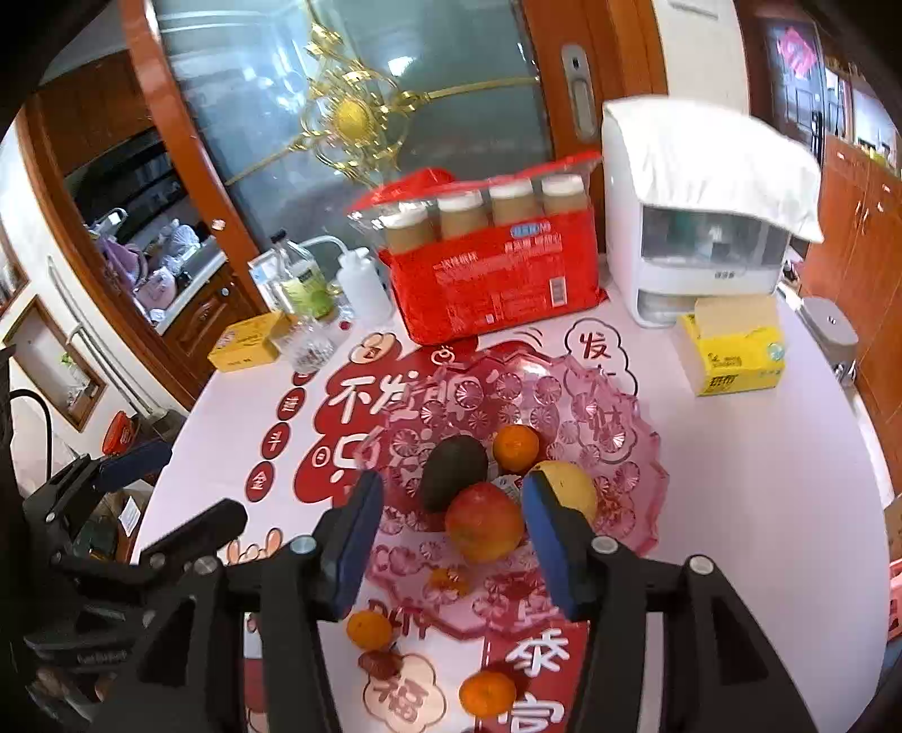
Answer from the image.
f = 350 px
the mandarin width across:
4.8 centimeters.
the dark red fruit located at (380,663)–the mandarin located at (516,449) distance:
23.5 centimeters.
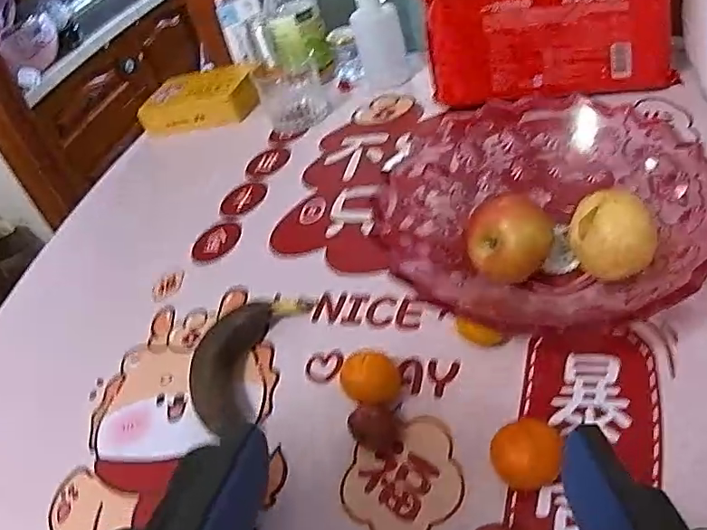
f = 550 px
the red apple width across:
6.3 centimeters.
the yellow tin located at (198,101)–the red apple located at (510,237) distance:
53.4 centimeters.
